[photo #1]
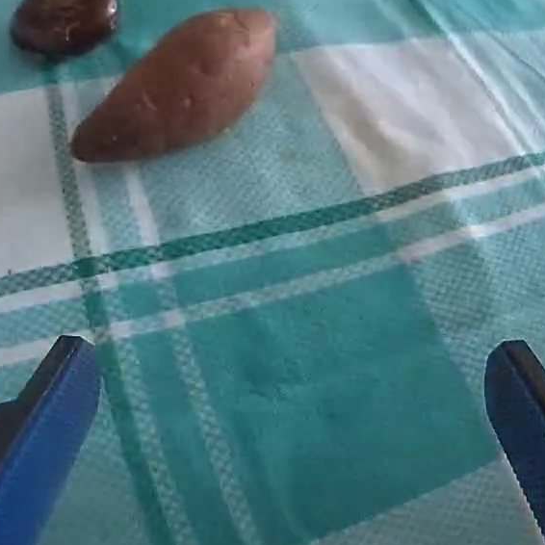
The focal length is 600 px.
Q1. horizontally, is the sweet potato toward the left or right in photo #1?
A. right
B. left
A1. B. left

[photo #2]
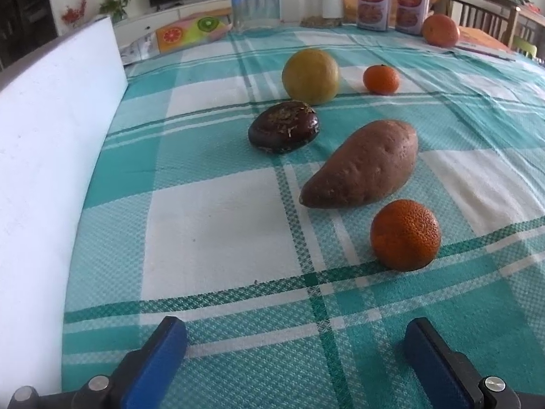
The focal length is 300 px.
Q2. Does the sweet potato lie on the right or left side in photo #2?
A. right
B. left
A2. A. right

